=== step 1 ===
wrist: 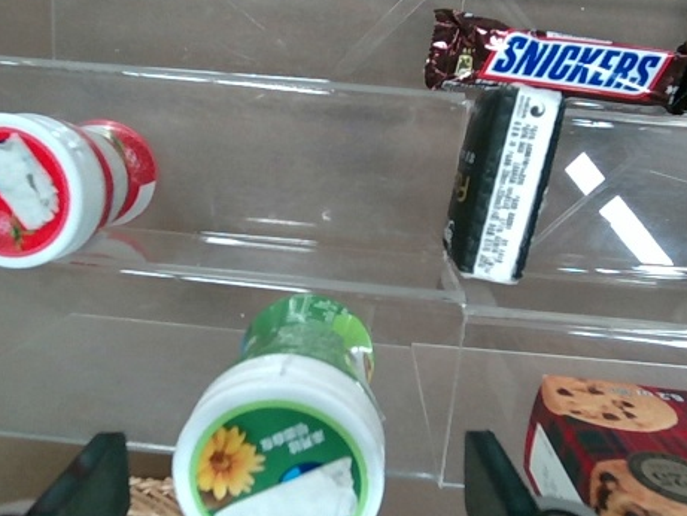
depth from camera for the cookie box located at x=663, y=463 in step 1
Around 17.2 cm.
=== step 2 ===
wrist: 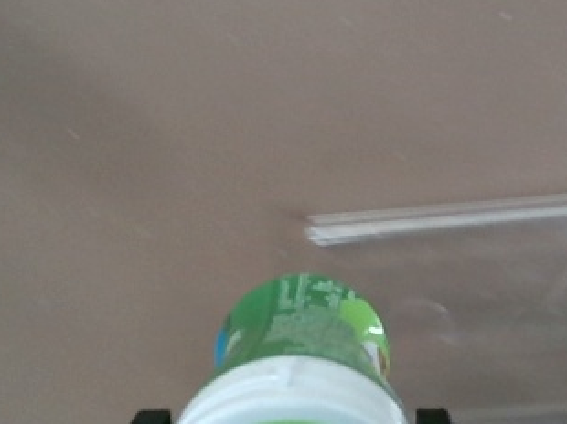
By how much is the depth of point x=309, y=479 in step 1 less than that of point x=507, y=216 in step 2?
25.1 cm.
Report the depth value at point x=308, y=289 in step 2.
Around 20.1 cm.
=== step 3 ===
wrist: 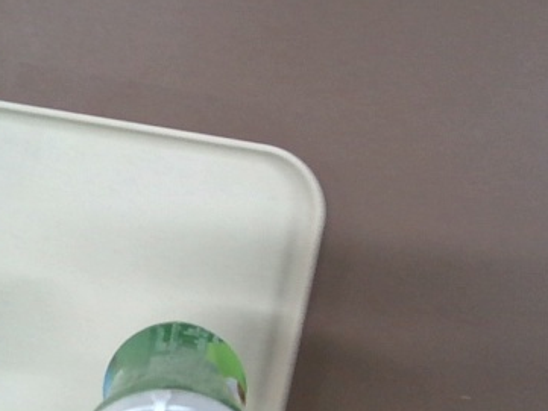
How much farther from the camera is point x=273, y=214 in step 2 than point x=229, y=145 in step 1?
5.4 cm.
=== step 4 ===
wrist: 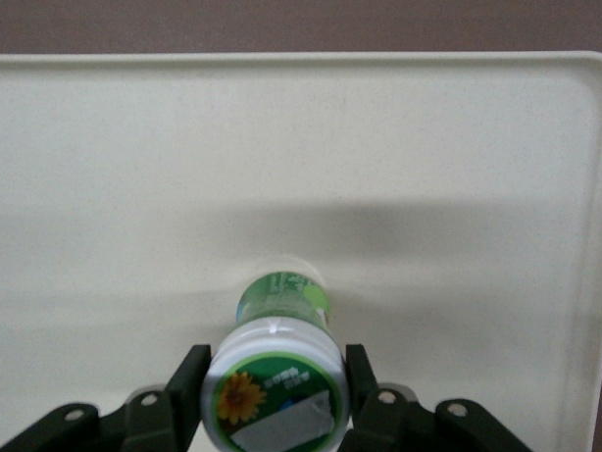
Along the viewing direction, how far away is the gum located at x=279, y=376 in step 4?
Around 12.9 cm.
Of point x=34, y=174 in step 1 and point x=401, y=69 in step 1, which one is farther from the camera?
Point x=401, y=69 in step 1.
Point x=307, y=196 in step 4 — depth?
Around 20.3 cm.
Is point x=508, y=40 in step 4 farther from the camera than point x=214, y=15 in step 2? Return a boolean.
False
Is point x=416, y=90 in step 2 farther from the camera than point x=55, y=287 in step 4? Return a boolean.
True
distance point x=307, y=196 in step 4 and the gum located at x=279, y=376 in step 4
Around 10.0 cm.
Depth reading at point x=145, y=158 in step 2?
Around 41.2 cm.
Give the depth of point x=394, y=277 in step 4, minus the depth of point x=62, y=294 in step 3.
-8.6 cm.
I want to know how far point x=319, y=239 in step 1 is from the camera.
Around 36.8 cm.
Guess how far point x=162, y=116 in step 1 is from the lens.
Around 34.7 cm.
